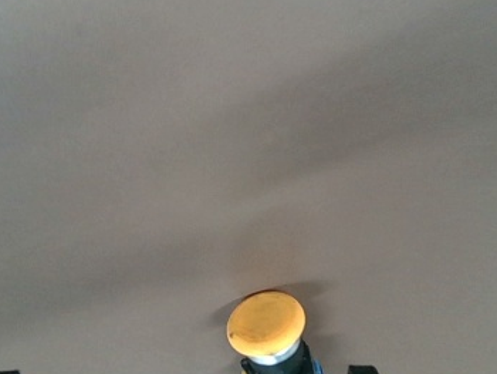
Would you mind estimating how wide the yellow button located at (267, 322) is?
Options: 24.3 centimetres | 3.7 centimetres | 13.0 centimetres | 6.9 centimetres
3.7 centimetres
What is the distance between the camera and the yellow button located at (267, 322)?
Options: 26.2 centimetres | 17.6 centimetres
26.2 centimetres
